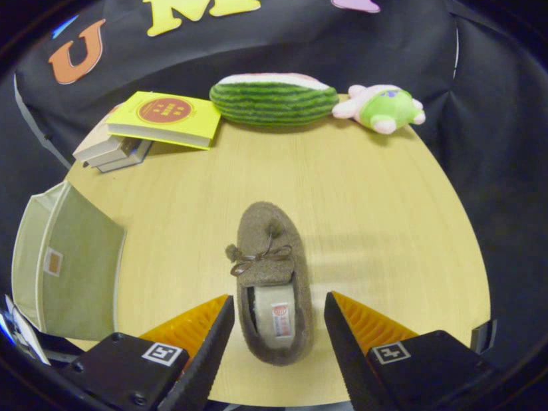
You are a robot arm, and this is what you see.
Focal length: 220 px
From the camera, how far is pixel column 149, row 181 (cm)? Approximately 44.0 cm.
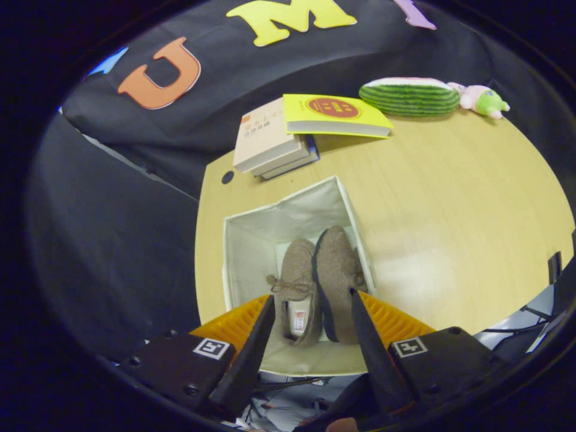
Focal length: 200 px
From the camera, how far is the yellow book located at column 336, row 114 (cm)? Approximately 39.9 cm.
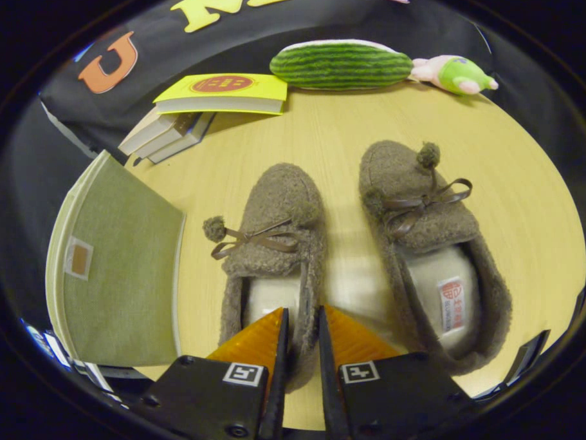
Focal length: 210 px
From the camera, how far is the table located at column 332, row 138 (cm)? Approximately 28.6 cm.
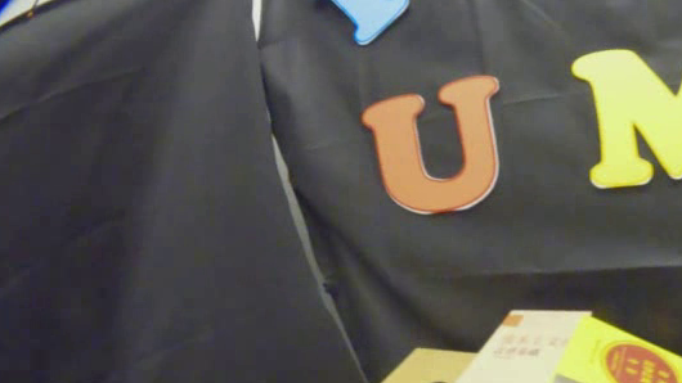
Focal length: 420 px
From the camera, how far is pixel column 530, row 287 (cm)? Approximately 75.9 cm.
